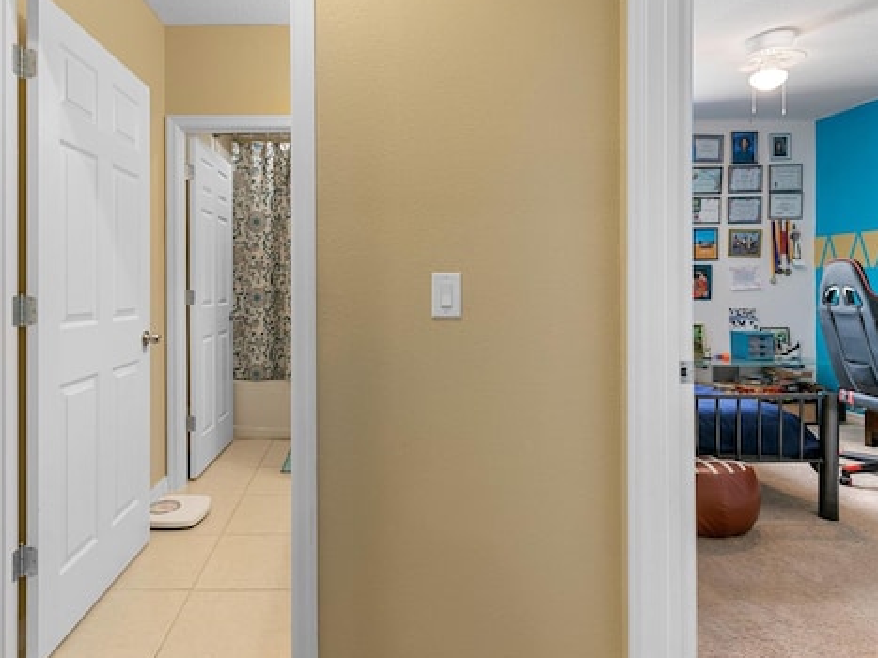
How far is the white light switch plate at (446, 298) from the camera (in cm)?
157.2
